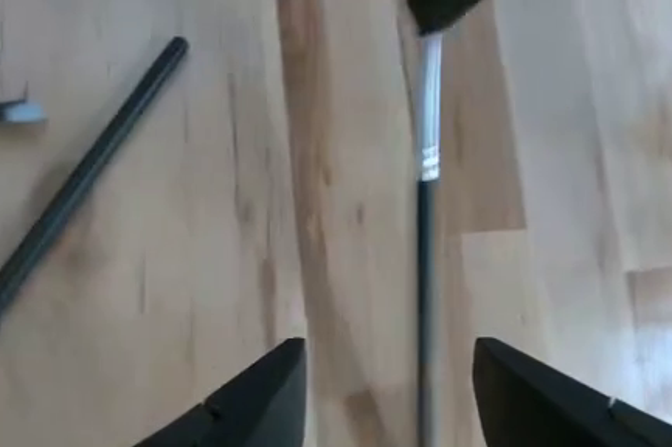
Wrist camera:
In the gripper frame, how far must I translate up or down so I'm aligned with the brush at x=432, y=16 in inches? Answer in JSON. Positive means down.

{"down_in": -2.8}

Does the end effector have to travel left to line up with the dark handle at x=2, y=291? Answer in JSON.

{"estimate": true}

What's the depth of the brush at x=432, y=16 in this frame in inches? Answer in JSON.

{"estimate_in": 5.3}

Along the viewing direction, how far away is the dark handle at x=2, y=291 in inches? Answer in JSON.

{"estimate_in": 5.0}

Lateral offset direction of the brush at x=432, y=16 relative to the TCP: left or right? Answer in JSON.

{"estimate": "right"}

